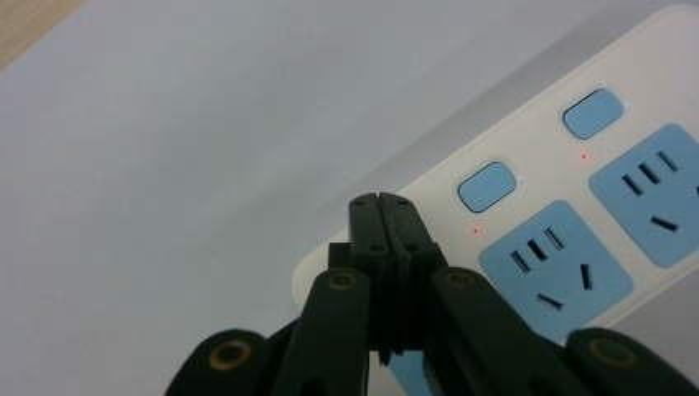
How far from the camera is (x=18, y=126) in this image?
0.598 ft

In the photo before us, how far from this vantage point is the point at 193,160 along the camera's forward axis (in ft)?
0.546

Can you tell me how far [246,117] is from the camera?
0.166 meters

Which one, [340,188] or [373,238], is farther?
[340,188]

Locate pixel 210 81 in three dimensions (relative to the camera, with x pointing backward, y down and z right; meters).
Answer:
(-0.172, -0.056, -0.067)

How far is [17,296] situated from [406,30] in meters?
0.220

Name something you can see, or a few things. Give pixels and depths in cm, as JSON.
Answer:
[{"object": "blue switch", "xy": [487, 187], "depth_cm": 11.8}]

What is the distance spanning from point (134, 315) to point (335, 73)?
0.465 feet

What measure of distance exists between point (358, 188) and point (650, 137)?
0.102 meters

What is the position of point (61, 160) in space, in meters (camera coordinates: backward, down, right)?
(-0.176, -0.019, -0.143)

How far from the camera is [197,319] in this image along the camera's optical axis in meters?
0.155

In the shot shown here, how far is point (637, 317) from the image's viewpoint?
13.4cm

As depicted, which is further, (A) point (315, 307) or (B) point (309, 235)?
(B) point (309, 235)

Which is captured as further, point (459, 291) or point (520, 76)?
point (520, 76)

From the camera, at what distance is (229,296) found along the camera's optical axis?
0.506 ft

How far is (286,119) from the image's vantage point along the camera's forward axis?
0.163m

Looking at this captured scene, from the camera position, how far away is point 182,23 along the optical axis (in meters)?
0.179

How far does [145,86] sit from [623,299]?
8.43 inches
